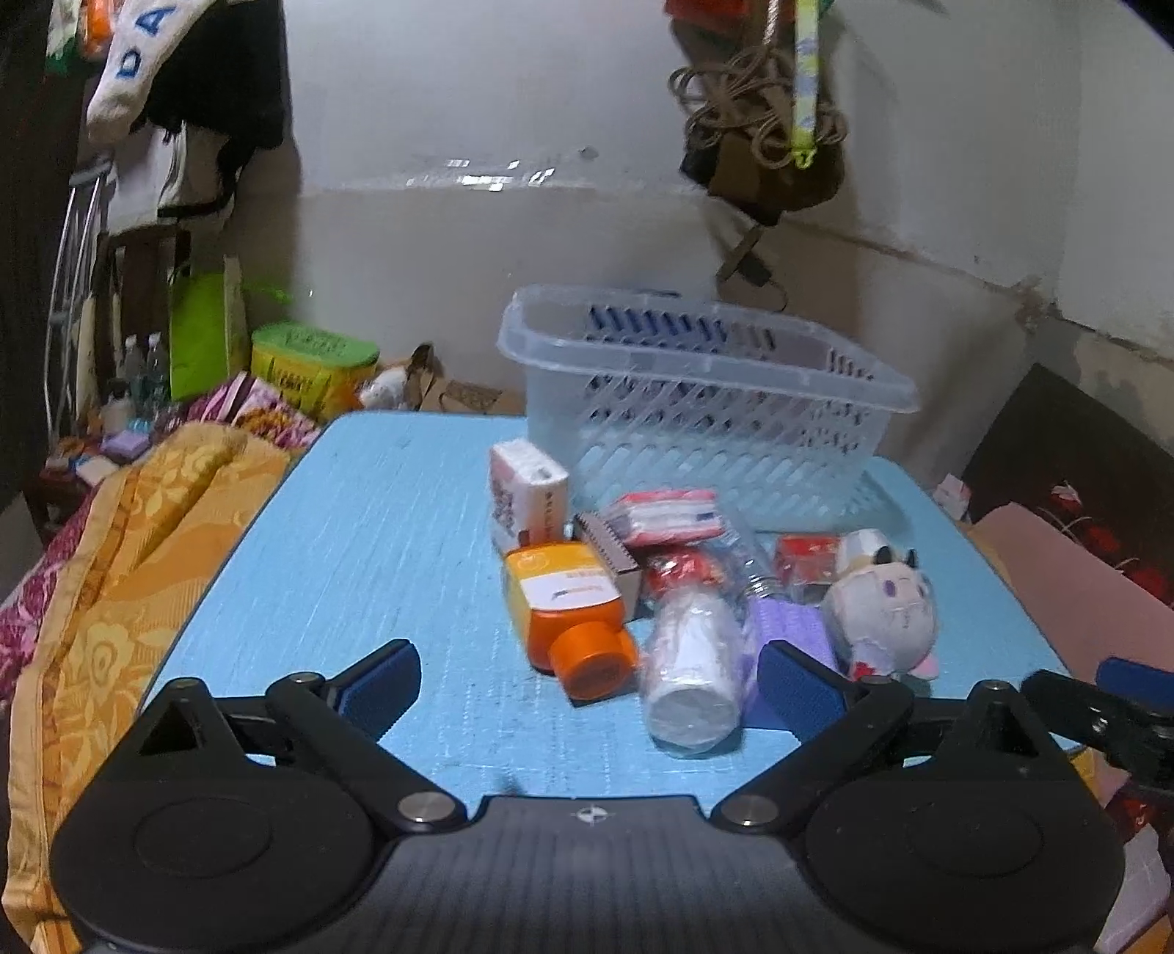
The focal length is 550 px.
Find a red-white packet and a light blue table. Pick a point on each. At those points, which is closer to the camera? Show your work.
Red-white packet: pixel (668, 514), depth ~ 29.1 cm
Light blue table: pixel (367, 558), depth ~ 32.1 cm
Depths: 29.1 < 32.1
Closer: red-white packet
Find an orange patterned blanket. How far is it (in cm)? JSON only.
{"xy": [147, 558], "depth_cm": 59.1}
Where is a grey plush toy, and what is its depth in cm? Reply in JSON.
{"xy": [883, 608], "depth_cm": 25.2}
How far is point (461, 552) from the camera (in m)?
0.338
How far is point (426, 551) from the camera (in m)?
0.335
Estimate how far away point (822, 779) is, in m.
0.063
